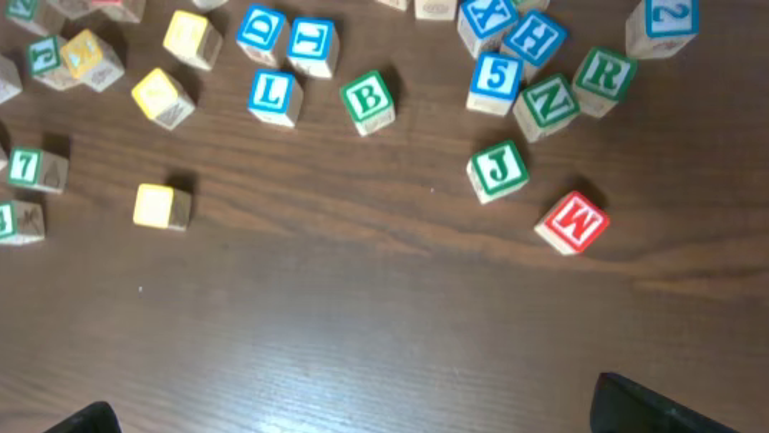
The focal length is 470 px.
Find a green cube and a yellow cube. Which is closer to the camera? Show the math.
Green cube: pixel (497, 172), depth ≈ 30.9 cm
Yellow cube: pixel (163, 202), depth ≈ 35.3 cm
Depths: 30.9 < 35.3
Answer: green cube
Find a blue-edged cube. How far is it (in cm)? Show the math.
Position in the image: (275, 99)
Opposite edges: (250, 91), (301, 103)
Span in pixels = √((301 - 250)² + (103 - 91)²) = 52 px
Real span ≈ 3.8 cm
Depth = focal length × real span / span in pixels = 470 × 3.8 / 52 = 34.3 cm
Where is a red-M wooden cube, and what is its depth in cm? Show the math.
Position in the image: (574, 222)
Opposite edges: (554, 206), (590, 242)
Span in pixels = √((590 - 554)² + (242 - 206)²) = 51 px
Real span ≈ 3.2 cm
Depth = focal length × real span / span in pixels = 470 × 3.2 / 51 = 29.5 cm
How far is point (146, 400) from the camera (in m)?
0.381
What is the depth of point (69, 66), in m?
0.375
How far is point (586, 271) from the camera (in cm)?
32.4
